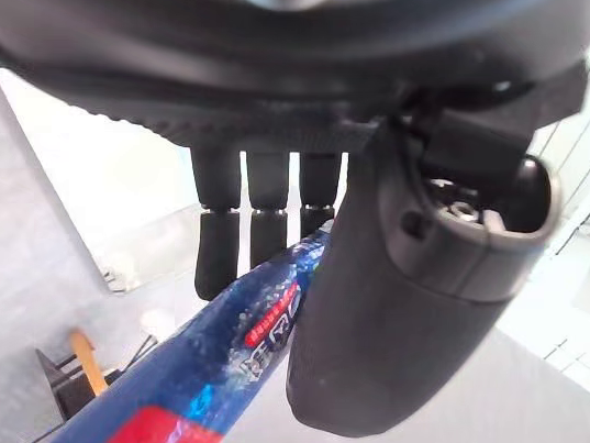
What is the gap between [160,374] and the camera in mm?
83

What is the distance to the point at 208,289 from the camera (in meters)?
0.141

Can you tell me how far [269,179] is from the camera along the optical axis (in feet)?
0.438

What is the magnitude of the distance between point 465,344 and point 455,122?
43 millimetres

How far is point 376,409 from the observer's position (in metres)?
0.082

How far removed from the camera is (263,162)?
0.128m

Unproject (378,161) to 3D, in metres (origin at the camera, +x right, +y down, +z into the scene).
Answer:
(0.015, -0.010, 0.057)

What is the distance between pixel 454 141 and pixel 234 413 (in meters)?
0.084

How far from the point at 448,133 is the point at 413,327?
0.036 meters

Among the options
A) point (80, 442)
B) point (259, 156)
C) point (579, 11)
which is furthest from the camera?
point (259, 156)

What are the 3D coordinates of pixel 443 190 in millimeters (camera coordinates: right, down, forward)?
(25, -5, 54)

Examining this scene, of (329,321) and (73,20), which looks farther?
(329,321)

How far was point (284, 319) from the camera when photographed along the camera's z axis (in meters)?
0.103

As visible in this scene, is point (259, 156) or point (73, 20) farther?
point (259, 156)

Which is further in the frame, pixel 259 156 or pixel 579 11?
pixel 259 156

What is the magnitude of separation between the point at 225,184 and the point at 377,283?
0.291 ft

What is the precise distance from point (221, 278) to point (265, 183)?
0.044 meters

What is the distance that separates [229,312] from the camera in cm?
9.8

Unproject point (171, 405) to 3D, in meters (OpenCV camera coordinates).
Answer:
(-0.029, 0.043, 0.079)

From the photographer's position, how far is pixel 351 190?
6.4 cm

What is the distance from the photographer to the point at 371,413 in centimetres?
8.3

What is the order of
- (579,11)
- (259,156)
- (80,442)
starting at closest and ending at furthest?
(579,11) → (80,442) → (259,156)
